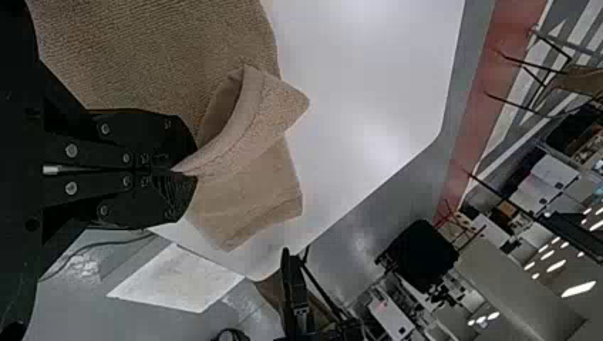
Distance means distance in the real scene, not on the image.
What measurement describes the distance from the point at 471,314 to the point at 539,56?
14.400 feet

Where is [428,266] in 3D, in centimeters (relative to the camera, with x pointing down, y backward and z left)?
(137.5, -432.9, -179.3)

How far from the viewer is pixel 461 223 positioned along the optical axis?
544.3 centimetres

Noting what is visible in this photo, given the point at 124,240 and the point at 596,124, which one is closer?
the point at 124,240

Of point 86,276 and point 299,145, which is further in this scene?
point 86,276

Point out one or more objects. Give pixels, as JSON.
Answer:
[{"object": "towel", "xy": [249, 121]}]

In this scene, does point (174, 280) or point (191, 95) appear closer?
point (191, 95)

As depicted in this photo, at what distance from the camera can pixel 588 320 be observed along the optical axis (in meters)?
4.64

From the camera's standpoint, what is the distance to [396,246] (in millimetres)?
4656

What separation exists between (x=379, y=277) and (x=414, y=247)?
1351 mm

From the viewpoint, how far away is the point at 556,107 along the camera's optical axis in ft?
16.28

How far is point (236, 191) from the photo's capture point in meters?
0.45

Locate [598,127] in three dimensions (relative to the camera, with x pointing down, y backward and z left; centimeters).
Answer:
(-81.0, -586.8, -569.4)

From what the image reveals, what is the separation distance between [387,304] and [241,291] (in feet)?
11.78

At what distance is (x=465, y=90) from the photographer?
9.167 feet

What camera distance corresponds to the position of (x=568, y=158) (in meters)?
6.42

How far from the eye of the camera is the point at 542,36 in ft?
9.08

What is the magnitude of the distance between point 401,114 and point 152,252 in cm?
151.1
